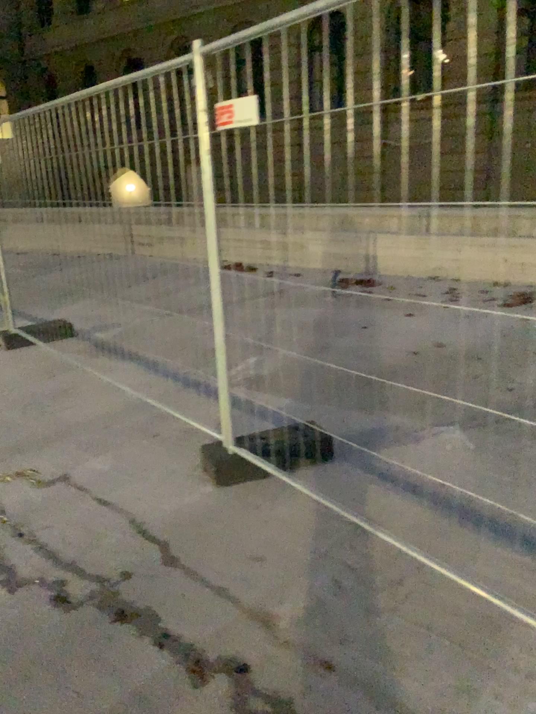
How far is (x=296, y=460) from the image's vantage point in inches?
105

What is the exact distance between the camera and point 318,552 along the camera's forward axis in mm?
2334

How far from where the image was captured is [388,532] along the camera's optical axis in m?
2.40

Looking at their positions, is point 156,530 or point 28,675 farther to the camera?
point 156,530

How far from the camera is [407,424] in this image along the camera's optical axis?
3445 mm

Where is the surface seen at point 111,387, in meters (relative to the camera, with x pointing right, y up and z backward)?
(-1.13, -0.28, -4.28)

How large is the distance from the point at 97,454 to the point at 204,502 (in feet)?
2.76

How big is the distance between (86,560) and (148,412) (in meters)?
1.50

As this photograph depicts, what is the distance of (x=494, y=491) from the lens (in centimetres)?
269

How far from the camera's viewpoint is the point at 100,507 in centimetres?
274

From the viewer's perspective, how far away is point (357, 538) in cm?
240

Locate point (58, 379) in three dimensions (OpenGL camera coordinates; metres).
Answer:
(-1.61, -0.23, -4.53)

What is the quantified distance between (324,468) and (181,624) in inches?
34.3

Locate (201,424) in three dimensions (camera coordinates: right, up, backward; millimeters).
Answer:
(-396, -451, -3539)

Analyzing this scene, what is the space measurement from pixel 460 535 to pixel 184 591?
111 cm

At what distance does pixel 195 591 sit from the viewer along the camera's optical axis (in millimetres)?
2156

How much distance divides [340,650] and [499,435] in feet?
5.90

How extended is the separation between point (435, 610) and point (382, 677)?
342 millimetres

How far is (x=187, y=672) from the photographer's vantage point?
179 centimetres
